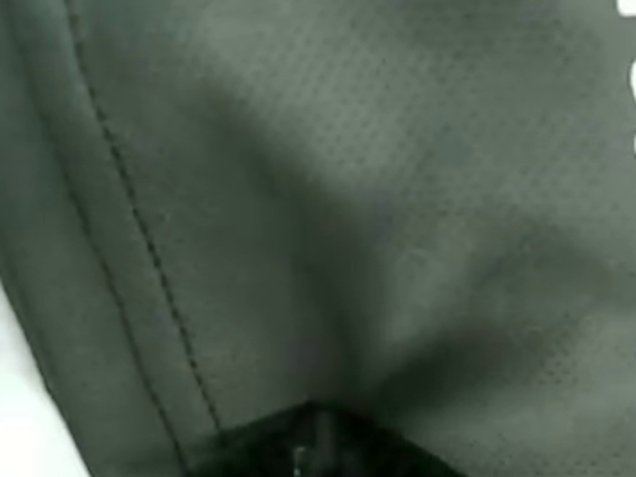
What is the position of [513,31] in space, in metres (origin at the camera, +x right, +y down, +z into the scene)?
(0.024, -0.025, 0.101)

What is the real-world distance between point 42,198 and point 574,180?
6.8 centimetres

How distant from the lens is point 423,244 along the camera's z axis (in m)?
0.107

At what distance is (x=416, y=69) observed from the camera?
0.101 metres

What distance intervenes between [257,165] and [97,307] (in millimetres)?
29

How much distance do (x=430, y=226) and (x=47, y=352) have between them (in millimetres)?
55

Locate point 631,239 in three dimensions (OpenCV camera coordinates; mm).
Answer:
(42, 0, 106)

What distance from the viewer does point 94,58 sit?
9.9 cm

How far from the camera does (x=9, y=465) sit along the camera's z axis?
123mm

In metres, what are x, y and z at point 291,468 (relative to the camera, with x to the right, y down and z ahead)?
(-0.004, 0.031, 0.107)

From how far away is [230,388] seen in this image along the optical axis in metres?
0.115

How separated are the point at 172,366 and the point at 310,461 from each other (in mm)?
23

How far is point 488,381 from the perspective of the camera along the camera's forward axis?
0.114 metres

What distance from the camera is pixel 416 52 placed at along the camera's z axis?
101mm

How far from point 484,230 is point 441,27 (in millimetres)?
26

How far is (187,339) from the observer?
11.2 cm

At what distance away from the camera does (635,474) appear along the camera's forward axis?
119 mm

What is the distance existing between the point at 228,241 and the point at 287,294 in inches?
0.43
